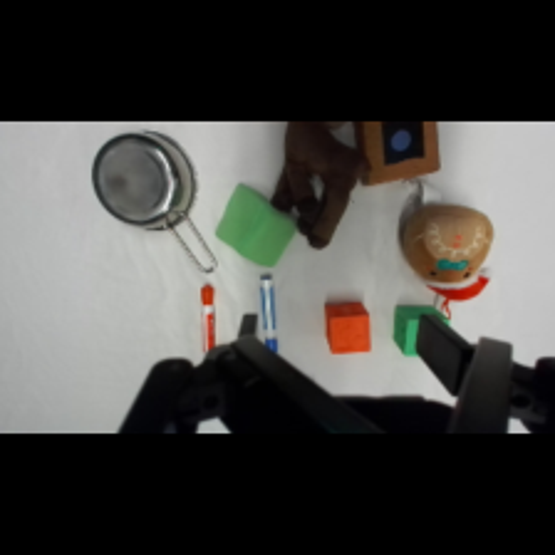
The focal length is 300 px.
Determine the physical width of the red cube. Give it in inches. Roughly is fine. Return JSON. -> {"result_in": 2}
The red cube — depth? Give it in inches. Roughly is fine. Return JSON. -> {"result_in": 17}
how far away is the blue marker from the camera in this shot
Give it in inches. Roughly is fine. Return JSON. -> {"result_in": 18}
